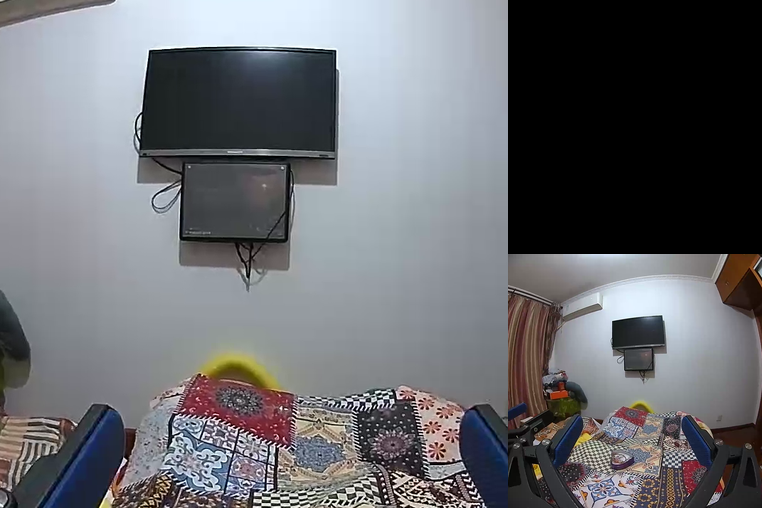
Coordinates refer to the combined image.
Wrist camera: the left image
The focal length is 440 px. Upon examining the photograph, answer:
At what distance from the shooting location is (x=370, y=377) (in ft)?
5.418

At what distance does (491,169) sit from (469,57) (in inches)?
19.87

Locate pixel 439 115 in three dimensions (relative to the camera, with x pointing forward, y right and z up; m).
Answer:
(1.598, 0.735, 0.575)

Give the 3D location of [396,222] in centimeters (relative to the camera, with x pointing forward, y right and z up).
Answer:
(162.0, 54.3, 12.7)

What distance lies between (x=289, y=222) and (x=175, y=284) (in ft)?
1.623

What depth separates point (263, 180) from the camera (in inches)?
61.21

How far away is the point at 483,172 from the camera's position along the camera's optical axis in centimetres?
159.8

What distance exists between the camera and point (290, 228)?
1.634 meters

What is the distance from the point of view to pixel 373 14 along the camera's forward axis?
1593mm

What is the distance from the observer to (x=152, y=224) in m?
1.652

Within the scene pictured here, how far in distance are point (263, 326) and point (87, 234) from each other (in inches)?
31.00

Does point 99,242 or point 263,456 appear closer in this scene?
point 263,456

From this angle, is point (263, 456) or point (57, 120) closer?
point (263, 456)

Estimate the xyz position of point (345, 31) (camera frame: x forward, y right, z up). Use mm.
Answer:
(1599, 353, 917)

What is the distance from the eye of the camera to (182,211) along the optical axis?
1.571 meters

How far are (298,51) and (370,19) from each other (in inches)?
14.85

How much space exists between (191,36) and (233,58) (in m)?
0.241

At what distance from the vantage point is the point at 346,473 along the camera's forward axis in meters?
0.698

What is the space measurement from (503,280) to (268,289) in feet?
3.244

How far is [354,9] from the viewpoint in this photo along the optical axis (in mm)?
1595

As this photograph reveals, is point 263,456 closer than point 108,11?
Yes
